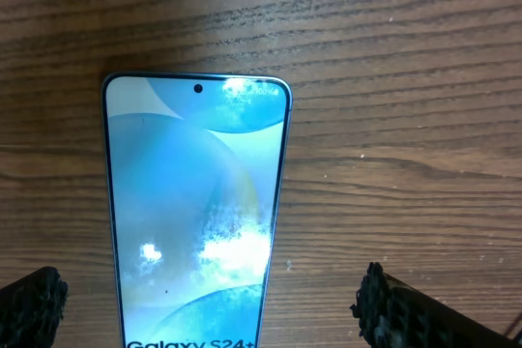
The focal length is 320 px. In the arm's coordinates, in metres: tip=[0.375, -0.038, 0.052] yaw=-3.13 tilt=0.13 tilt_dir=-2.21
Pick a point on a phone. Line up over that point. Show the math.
Phone: at (197, 125)
Spot straight below the gripper: (205, 210)
Error right in the image ≈ -0.004 m
Error up in the image ≈ 0.039 m
Image right, in the arm's axes = (cos(yaw), sin(yaw)) = (cos(-3.13), sin(-3.13)) = (-1.000, -0.012)
Image up, in the arm's axes = (-sin(yaw), cos(yaw)) = (0.012, -1.000)
Move = error right · image right + error up · image up = -0.004 · (-1.000, -0.012) + 0.039 · (0.012, -1.000) = (0.004, -0.039) m
Target = tip + move = (0.375, -0.038) + (0.004, -0.039) = (0.379, -0.077) m
Distance to move = √(0.004² + (-0.039)²) = 0.039 m
Lined up before the move (within 0.02 m)? 0.039 ≥ 0.02, so no
